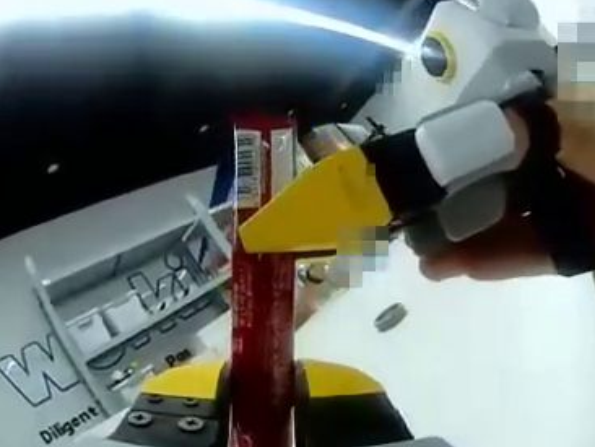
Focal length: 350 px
The estimated depth of the spot at (44,85) from the camera is 1.6 m.
The camera sees the white bench at pixel (496,379) at a depth of 0.3 m.
Measured from the camera, the red coffee stick pouch at pixel (262,299) is 0.1 m away.
Depth-wise, of the spot at (21,125) and the spot at (360,246), the nearer is the spot at (360,246).
The nearer to the camera, of the spot at (182,309) and the spot at (44,312), is the spot at (44,312).
Between the spot at (99,80) and the spot at (503,158), the one lying at greater depth is the spot at (99,80).
